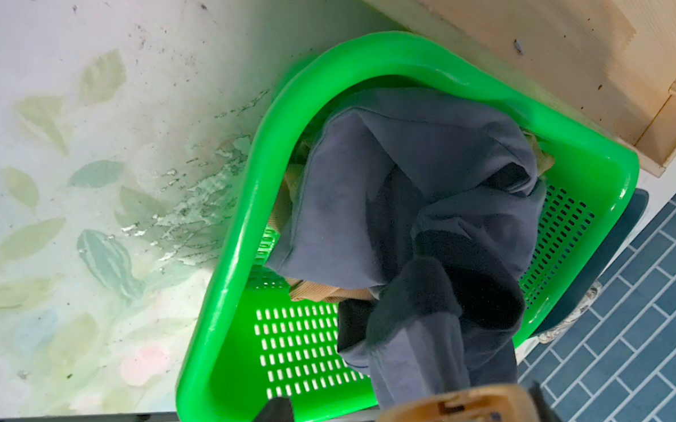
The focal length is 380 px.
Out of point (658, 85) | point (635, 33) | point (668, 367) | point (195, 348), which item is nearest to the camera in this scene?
point (195, 348)

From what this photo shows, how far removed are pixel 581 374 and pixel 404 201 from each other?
0.806 meters

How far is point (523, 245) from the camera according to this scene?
21.3 centimetres

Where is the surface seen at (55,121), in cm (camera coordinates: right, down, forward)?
(-14.3, -4.5, 22.5)

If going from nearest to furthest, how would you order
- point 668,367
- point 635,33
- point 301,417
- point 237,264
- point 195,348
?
point 237,264
point 195,348
point 301,417
point 635,33
point 668,367

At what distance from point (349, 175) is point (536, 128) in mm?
128

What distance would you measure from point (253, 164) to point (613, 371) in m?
0.894

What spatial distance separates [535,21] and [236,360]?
340 millimetres

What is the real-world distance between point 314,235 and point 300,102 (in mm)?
90

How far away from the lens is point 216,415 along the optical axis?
259mm

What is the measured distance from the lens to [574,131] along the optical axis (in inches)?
9.64

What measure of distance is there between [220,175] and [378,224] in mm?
114

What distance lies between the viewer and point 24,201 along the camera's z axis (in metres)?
0.243

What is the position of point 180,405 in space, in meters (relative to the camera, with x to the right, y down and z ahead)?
(-0.085, 0.101, 0.242)

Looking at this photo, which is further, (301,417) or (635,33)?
(635,33)

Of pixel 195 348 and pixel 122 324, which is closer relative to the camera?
pixel 195 348

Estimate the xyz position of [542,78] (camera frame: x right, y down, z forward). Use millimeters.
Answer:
(194, -117, 329)

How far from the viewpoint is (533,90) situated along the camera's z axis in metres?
0.242

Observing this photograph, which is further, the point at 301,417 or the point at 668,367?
the point at 668,367

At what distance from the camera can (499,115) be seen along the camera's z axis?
0.657ft

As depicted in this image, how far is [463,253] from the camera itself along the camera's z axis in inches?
7.55

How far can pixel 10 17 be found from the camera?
194 mm

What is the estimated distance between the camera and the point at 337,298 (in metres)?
0.344
